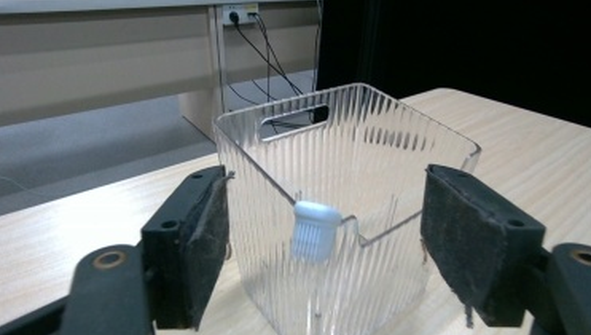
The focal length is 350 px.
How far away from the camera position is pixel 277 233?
0.15 metres

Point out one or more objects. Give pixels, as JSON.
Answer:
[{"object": "clear ribbed bin", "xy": [344, 212]}]

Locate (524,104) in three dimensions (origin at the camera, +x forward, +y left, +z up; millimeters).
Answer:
(992, -670, 184)

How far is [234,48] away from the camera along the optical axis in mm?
1468

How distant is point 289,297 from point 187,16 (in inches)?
54.28

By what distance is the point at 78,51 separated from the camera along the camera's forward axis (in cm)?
118.6

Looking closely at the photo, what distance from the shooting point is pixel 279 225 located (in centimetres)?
14.4

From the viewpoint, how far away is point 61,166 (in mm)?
1577

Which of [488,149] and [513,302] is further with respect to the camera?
[488,149]

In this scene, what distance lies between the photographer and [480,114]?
49.6 cm

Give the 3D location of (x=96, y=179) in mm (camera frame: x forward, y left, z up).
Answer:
(1489, 855, -51)

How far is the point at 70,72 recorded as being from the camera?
47.29 inches

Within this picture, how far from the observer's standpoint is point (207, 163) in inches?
14.25

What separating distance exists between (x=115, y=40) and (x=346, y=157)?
1275mm

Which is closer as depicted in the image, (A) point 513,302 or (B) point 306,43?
(A) point 513,302

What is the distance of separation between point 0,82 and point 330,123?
1342 millimetres

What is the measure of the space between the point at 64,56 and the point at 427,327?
54.32 inches
